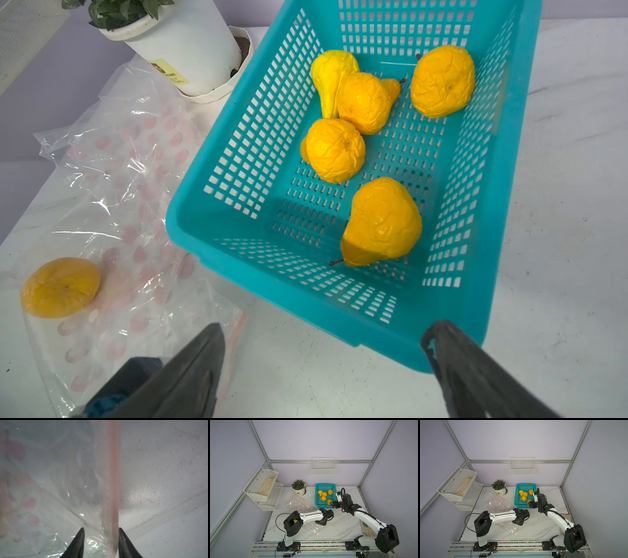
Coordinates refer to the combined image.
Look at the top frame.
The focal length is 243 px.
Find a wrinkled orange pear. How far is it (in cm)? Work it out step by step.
Pixel: (60, 287)
Endpoints: (50, 261), (71, 314)
Span in pixels = √((71 - 50)² + (314 - 261)²) = 57 px
True span ≈ 7.2 cm
Depth = focal length · true span / span in pixels = 243 · 7.2 / 57 = 30.7 cm
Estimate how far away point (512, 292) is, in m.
0.223
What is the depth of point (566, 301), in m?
0.211
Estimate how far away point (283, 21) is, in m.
0.296
